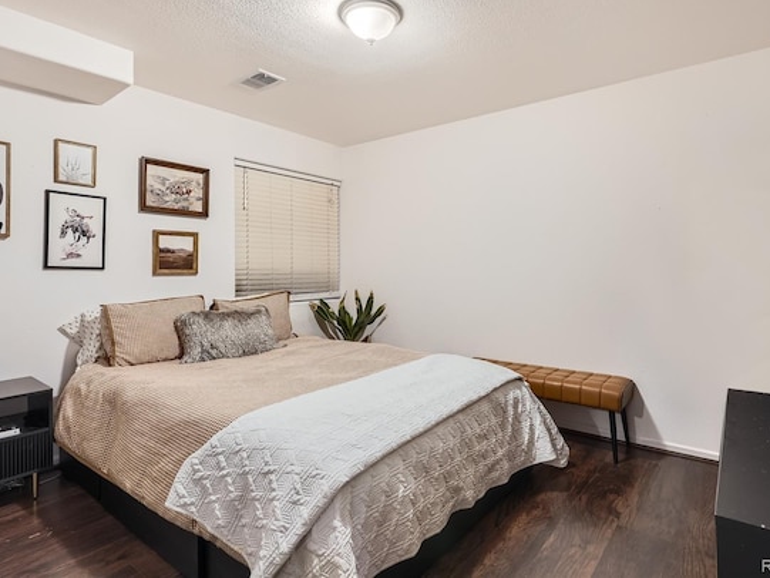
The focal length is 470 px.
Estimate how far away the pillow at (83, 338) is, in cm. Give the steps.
Endpoints: (80, 313), (80, 367)
True size ≈ 32.4 cm
Size in pixels = 367 - 313 = 54 px
Depth = focal length · true size / size in pixels = 470 · 32.4 / 54 = 282.0 cm
